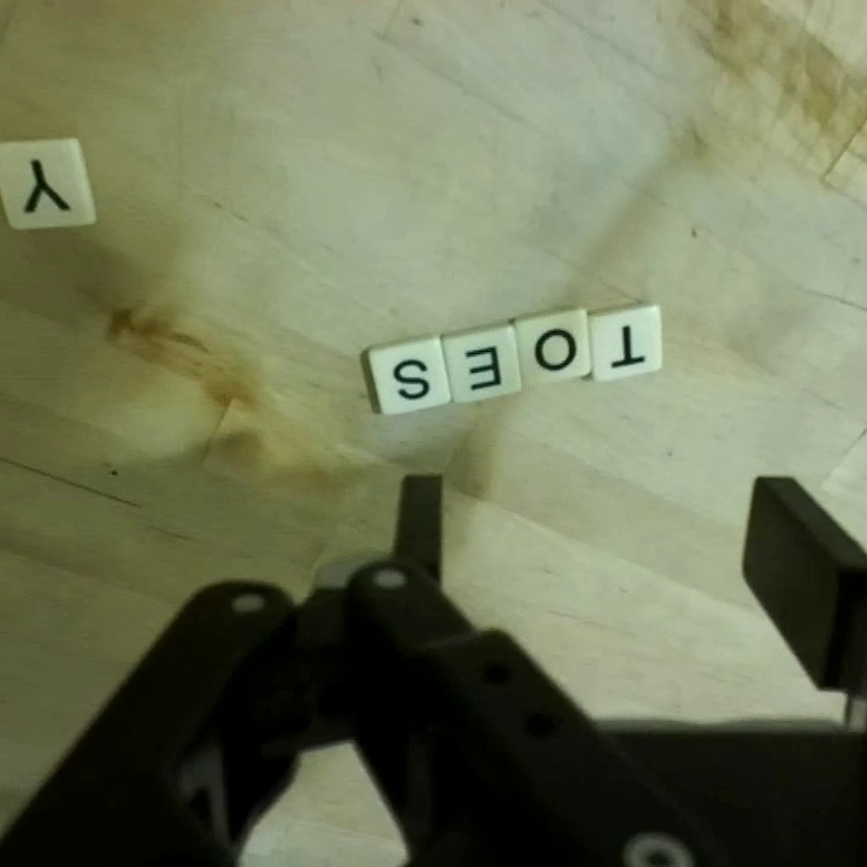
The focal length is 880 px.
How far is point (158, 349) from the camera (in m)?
0.22
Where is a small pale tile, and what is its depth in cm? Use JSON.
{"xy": [36, 166], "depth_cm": 19.2}
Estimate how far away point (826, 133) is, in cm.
21.1
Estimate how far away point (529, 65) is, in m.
0.20
